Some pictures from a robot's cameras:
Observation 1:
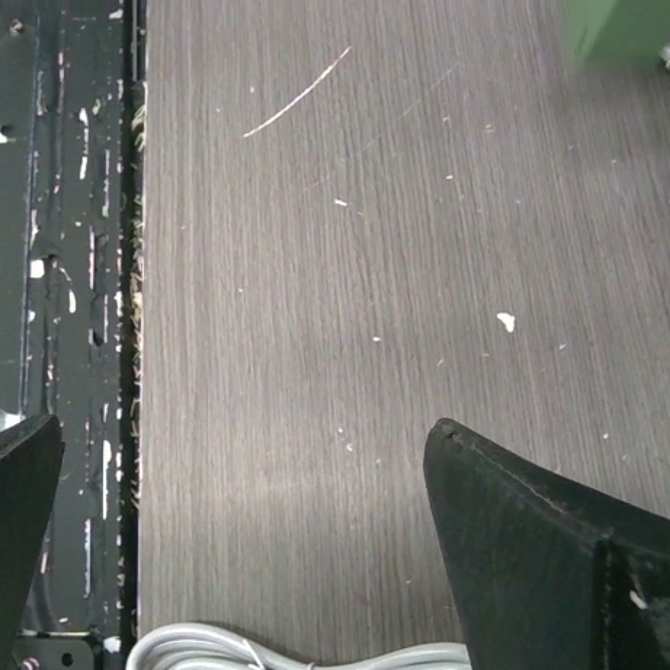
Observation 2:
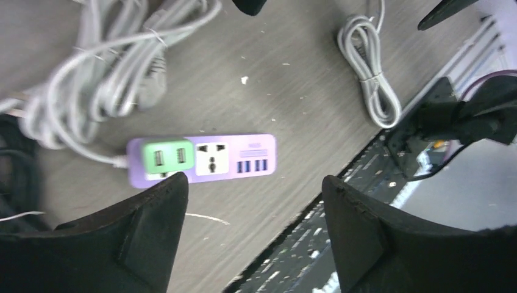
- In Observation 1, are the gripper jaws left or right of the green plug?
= left
